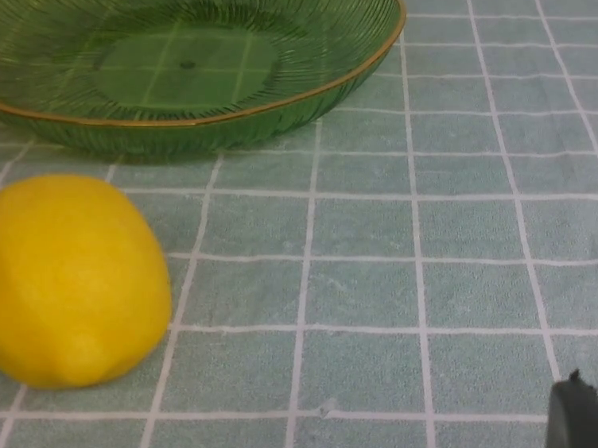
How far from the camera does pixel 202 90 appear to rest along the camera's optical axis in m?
0.431

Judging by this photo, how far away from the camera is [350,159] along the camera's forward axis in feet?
1.211

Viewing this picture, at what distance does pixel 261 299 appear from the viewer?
0.296 m

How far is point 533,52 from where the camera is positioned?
17.71 inches

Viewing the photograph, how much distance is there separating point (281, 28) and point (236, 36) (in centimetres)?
2.9

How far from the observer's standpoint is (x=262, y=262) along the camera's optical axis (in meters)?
0.313

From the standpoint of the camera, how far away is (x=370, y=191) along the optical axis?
348 millimetres

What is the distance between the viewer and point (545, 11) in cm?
49.1

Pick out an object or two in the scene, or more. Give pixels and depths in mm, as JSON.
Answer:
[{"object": "lemon", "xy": [64, 278], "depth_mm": 239}]

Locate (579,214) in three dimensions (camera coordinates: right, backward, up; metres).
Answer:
(0.131, -0.327, 0.005)

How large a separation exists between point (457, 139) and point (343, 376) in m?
0.168

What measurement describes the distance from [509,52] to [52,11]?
0.286 metres

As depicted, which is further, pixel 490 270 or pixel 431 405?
pixel 490 270

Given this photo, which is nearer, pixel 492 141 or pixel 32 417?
pixel 32 417

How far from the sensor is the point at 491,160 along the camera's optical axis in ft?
1.191

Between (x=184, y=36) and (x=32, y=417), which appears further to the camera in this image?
(x=184, y=36)

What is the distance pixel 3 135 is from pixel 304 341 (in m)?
0.214

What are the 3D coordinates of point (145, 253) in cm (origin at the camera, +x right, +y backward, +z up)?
(-5.4, -26.3, -1.1)
